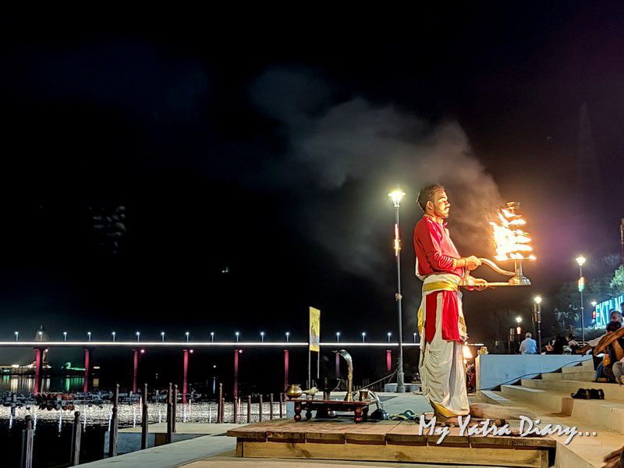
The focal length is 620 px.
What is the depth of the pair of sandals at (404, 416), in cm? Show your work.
Endpoints: (390, 415), (419, 417)
Physical size ≈ 36.4 cm
Apparent size = sqrt((419 - 390)^2 + (417 - 415)^2) = 29 px
Distance = focal length * physical size / apparent size = 620 * 36.4 / 29 = 778.2 cm
